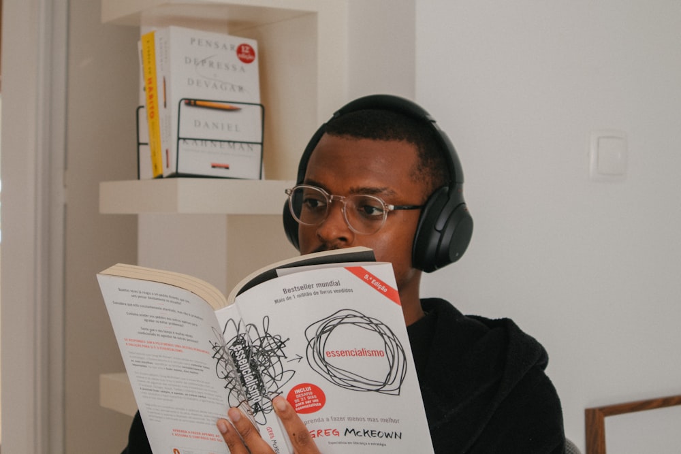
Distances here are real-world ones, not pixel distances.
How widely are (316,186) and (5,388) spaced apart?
1.40 meters

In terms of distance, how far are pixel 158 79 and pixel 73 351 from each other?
1074 mm

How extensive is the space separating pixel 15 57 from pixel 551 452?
1.78m

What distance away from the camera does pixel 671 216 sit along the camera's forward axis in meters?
1.50

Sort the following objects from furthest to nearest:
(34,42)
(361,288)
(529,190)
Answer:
(34,42) → (529,190) → (361,288)

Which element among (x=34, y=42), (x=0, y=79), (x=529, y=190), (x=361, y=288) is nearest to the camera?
(x=361, y=288)

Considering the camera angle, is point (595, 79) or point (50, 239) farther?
point (50, 239)

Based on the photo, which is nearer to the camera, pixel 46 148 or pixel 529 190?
pixel 529 190

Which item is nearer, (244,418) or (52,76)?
(244,418)

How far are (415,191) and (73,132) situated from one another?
139 centimetres

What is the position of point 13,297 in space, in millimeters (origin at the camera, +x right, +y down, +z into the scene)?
(-918, 199, 1989)

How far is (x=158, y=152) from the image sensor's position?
1345 millimetres

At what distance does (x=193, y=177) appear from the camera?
1336 millimetres

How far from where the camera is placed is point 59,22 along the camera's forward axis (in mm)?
2043

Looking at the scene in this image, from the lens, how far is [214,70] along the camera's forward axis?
1365 millimetres

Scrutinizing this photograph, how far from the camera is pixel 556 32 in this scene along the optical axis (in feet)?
4.44

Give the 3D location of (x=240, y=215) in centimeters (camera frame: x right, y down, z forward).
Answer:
(-22, -3, 157)

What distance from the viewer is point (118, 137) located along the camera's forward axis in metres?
2.19

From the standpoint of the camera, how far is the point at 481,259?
1302 mm

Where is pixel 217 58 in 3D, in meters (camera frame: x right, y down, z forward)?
(-0.24, -0.33, 1.37)

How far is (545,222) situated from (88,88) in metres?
1.43

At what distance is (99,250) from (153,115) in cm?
93

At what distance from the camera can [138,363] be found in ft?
2.80
